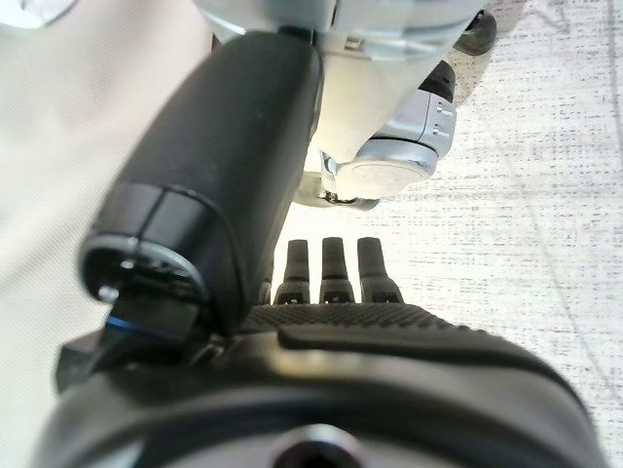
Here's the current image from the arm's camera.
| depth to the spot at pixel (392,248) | 54.5 centimeters |
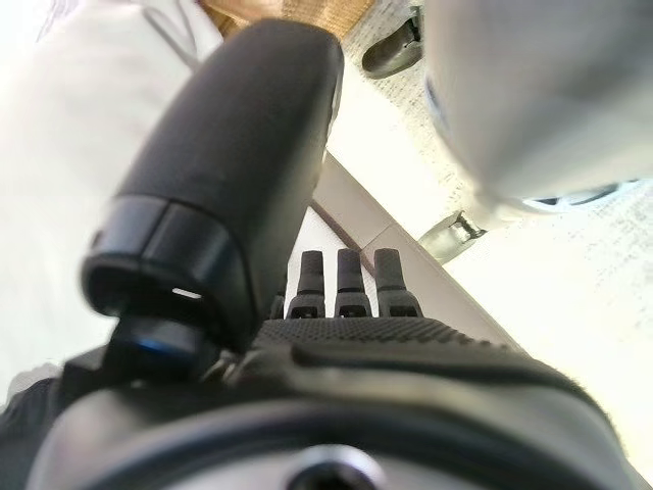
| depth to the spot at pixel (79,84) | 43.5 centimeters |
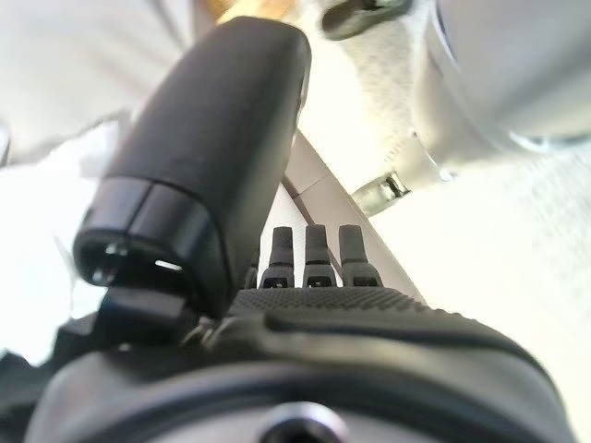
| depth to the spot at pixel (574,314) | 50.1 centimeters |
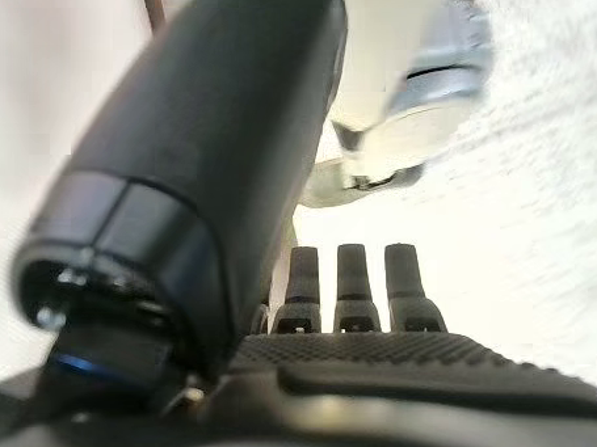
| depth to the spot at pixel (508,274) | 52.8 centimeters |
